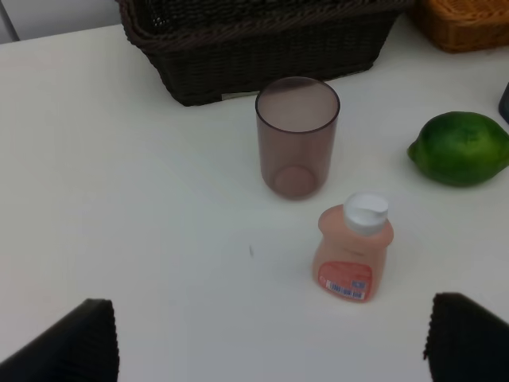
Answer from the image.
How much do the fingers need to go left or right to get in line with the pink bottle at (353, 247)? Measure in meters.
0.062 meters to the right
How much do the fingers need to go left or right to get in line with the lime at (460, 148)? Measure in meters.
0.174 meters to the right
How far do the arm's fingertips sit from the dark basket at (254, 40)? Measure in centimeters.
about 39.3 centimeters
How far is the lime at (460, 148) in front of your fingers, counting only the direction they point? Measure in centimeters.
about 30.0 centimeters
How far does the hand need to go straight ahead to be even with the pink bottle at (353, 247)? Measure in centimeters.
about 18.5 centimeters
